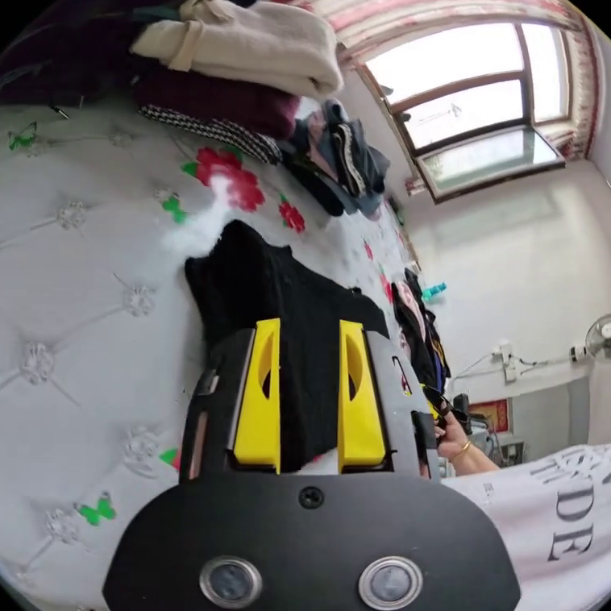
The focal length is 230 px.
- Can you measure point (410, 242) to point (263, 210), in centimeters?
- roughly 215.8 cm
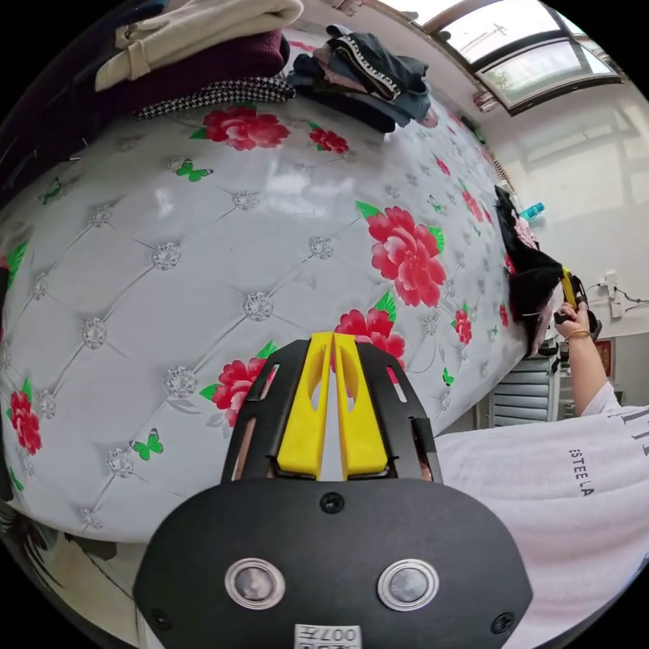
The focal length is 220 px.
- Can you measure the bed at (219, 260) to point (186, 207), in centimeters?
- roughly 9.0 cm
